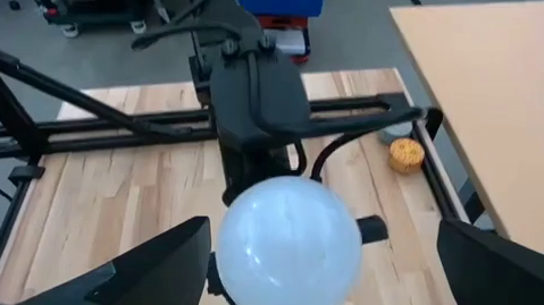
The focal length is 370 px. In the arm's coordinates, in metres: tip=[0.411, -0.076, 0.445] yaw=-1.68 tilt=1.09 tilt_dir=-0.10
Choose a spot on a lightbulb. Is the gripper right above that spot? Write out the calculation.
Lightbulb: pixel (290, 251)
Where the gripper would land: below the picture
Error right in the picture ≈ -0.012 m
Error up in the picture ≈ 0.022 m
Picture right, in the arm's axes = (cos(yaw), sin(yaw)) = (cos(-1.68), sin(-1.68)) = (-0.109, -0.994)
Picture up, in the arm's axes = (-sin(yaw), cos(yaw)) = (0.994, -0.109)
Move = error right * picture right + error up * picture up = -0.012 * (-0.109, -0.994) + 0.022 * (0.994, -0.109) = (0.023, 0.010) m
New position = tip + move = (0.411, -0.076) + (0.023, 0.010) = (0.434, -0.066) m
Length of the move = sqrt(0.023^2 + 0.010^2) = 0.025 m
Lined up (within 0.02 m)? 0.025 >= 0.02, so no
